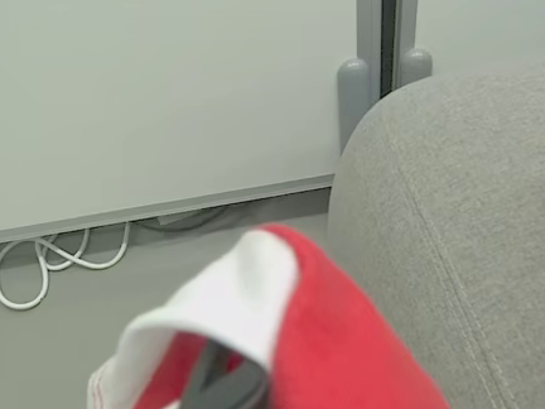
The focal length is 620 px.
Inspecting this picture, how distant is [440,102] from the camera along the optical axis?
17.51 inches

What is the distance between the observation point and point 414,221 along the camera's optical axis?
0.36 meters

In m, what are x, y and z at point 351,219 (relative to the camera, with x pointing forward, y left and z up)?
(0.451, -0.057, -0.011)

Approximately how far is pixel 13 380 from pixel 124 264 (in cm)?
22.4

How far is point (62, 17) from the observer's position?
700mm

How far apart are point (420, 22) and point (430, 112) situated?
14.67 inches

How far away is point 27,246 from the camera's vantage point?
93.7 cm

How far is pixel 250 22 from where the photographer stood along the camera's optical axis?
2.410 feet

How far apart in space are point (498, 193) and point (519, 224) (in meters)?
0.03

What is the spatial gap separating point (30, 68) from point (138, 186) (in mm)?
197

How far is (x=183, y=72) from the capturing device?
75.6 centimetres

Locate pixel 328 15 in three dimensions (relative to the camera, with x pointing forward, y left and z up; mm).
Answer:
(745, -66, 220)

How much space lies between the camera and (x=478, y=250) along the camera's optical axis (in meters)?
0.32

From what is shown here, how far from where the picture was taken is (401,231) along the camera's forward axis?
14.59 inches

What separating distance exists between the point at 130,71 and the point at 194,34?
0.289 feet

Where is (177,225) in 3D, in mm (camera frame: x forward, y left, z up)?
(943, 146, -33)

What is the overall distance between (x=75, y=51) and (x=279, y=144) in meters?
0.28

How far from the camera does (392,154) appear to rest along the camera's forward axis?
425 mm
